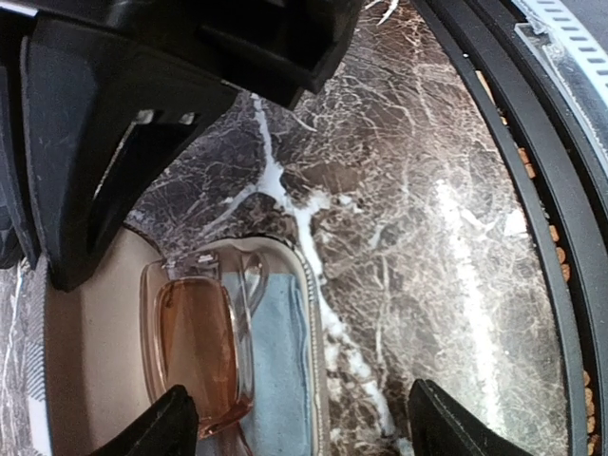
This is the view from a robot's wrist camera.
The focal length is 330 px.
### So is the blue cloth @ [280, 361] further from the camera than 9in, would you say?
no

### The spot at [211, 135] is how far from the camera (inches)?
approximately 7.0in

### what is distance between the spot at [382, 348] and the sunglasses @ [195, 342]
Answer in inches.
approximately 2.9in

